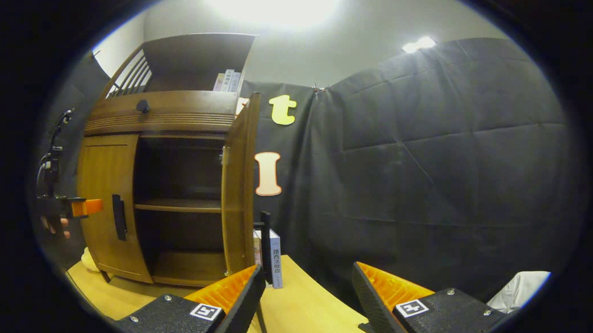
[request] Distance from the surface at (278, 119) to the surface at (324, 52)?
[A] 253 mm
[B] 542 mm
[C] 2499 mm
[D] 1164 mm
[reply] D
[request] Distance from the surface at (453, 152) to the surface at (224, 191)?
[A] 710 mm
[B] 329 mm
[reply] A
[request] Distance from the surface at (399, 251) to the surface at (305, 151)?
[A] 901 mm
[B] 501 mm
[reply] A
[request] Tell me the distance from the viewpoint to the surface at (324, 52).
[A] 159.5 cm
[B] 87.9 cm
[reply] A
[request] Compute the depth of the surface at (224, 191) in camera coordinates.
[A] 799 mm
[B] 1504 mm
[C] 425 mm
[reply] C
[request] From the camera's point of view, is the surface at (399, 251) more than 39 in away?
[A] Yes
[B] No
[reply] B
